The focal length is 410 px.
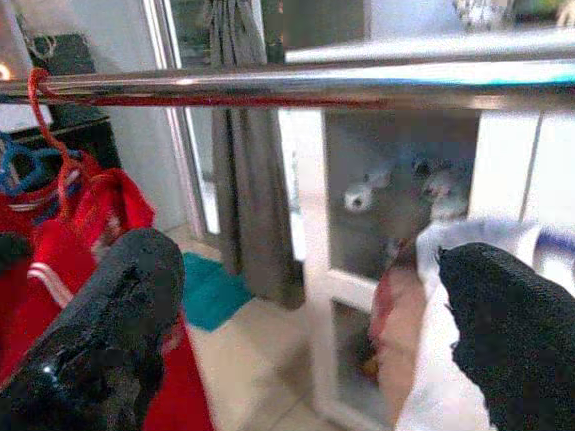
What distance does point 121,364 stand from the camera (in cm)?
6.7

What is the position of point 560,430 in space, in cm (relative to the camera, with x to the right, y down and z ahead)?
(4.4, 3.5, 6.6)

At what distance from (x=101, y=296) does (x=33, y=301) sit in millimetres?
271

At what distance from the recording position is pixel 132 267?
8.0cm

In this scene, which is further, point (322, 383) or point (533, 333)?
point (322, 383)

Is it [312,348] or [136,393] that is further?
[312,348]

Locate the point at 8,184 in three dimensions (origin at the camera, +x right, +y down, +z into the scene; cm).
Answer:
(-28.1, -3.1, 40.6)

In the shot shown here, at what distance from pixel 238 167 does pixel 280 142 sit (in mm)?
139

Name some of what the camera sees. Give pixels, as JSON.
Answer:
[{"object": "rail", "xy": [364, 79]}]

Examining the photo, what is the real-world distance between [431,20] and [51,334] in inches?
36.04

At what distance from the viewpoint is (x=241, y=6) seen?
107.0 centimetres

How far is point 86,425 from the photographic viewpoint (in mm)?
60

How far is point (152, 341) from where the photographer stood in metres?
0.08

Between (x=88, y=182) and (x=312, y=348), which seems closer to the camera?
(x=88, y=182)

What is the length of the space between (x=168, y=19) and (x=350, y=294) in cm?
118.2

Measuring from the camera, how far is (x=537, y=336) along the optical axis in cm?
7.1

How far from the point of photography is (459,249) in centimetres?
9.9

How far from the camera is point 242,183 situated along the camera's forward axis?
116.7 cm
